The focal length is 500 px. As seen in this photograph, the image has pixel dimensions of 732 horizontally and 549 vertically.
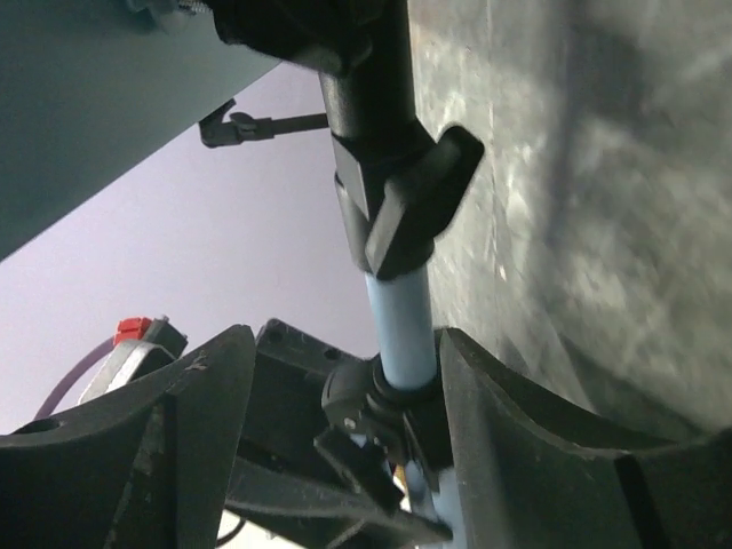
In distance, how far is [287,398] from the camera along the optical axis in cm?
26.5

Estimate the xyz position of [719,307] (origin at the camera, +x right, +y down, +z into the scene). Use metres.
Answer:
(0.052, 0.005, 0.073)

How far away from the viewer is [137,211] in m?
0.719

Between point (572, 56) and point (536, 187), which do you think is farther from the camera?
point (536, 187)

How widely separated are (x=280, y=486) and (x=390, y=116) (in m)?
0.178

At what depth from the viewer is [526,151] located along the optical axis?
0.139 metres

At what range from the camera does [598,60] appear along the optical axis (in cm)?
9.4

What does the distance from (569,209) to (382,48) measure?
5.7 centimetres

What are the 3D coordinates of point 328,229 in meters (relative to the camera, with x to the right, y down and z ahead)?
(-0.057, -0.069, 0.762)

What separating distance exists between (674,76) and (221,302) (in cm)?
78.4

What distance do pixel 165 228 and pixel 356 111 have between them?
691mm

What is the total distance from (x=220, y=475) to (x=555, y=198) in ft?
0.345

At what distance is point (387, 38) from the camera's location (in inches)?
4.07

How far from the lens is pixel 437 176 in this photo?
0.350 feet

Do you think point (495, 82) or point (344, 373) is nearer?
point (495, 82)

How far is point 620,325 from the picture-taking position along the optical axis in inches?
4.07

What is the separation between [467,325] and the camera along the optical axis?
271 millimetres

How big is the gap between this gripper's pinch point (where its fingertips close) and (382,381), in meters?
0.031

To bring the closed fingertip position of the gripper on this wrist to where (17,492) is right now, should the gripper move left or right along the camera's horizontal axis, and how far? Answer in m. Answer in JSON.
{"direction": "left", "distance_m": 0.030}

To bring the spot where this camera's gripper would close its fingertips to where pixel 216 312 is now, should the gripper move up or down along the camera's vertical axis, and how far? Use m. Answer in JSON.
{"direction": "down", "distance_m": 0.045}

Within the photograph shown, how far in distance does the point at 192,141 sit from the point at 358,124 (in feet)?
2.083

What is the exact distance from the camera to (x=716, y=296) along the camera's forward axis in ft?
0.240

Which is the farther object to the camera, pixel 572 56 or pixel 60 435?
pixel 572 56

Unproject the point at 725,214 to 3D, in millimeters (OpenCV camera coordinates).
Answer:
(50, -8, 69)

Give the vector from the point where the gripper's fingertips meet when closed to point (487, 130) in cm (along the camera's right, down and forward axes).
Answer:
(4.8, -6.8, 2.2)

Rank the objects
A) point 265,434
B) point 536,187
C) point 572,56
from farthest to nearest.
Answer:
point 265,434, point 536,187, point 572,56

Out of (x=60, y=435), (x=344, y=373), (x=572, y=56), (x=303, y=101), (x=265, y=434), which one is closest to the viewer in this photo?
(x=60, y=435)
